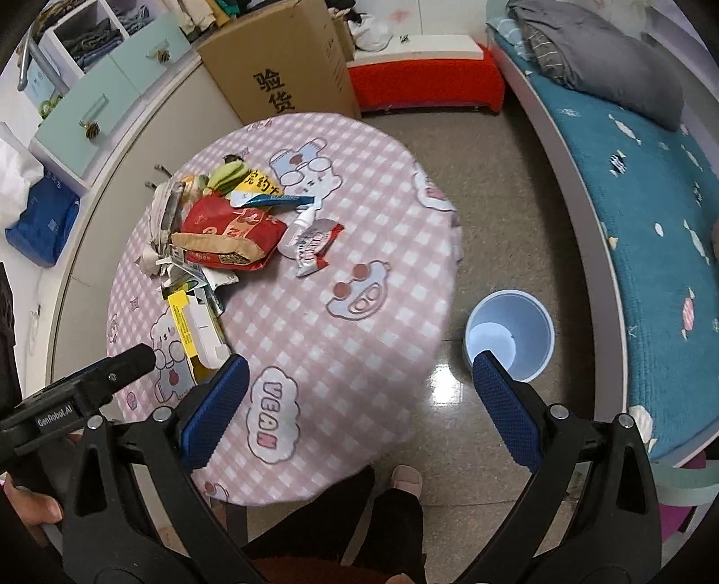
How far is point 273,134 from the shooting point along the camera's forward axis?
38.6cm

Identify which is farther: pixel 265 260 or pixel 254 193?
pixel 254 193

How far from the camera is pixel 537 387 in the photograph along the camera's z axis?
29.10 inches

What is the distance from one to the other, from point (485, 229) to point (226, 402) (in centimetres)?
107.8

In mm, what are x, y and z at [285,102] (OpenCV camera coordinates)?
(-304, -698, 922)

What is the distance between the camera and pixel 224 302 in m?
0.286

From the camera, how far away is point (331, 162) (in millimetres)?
327

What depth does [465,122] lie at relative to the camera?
1230 millimetres

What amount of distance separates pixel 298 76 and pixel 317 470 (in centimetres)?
111.5

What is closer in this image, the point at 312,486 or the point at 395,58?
the point at 312,486

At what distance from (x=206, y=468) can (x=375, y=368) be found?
228mm

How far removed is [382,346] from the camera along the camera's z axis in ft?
0.760

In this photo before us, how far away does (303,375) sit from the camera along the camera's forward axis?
0.237m

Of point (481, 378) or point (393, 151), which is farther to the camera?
point (393, 151)

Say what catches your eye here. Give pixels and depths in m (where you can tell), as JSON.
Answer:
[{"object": "bucket", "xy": [509, 335], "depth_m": 0.807}, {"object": "bed", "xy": [651, 232]}, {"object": "cardboard box", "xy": [284, 67], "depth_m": 0.763}]

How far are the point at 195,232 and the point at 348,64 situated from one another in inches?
50.69

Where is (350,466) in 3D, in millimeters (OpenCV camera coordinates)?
(-10, 162, 197)

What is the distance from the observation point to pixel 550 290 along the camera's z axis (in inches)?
33.29
